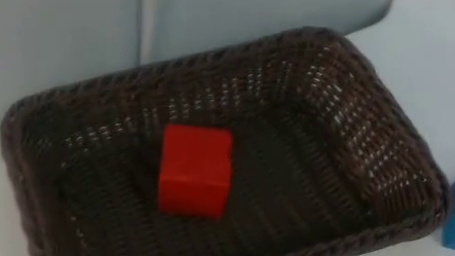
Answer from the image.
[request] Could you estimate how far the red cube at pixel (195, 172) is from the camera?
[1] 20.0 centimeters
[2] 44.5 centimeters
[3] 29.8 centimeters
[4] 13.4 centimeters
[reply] 2
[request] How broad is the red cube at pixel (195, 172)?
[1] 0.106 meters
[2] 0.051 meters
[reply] 2
